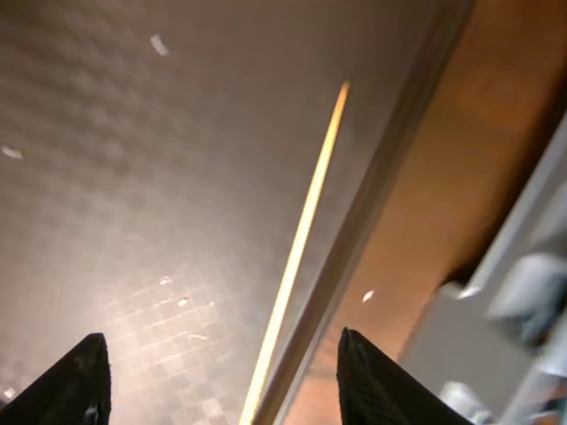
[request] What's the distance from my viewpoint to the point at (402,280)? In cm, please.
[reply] 26.5
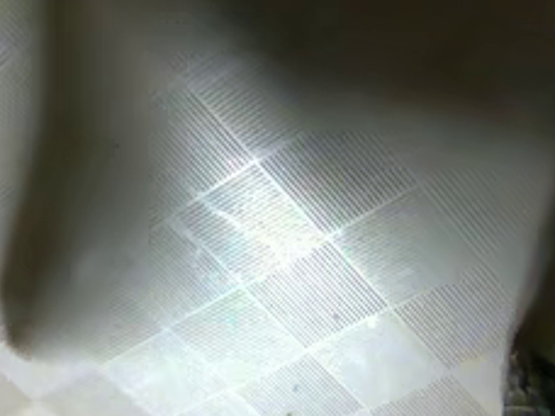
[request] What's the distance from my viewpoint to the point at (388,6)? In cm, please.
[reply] 7.6
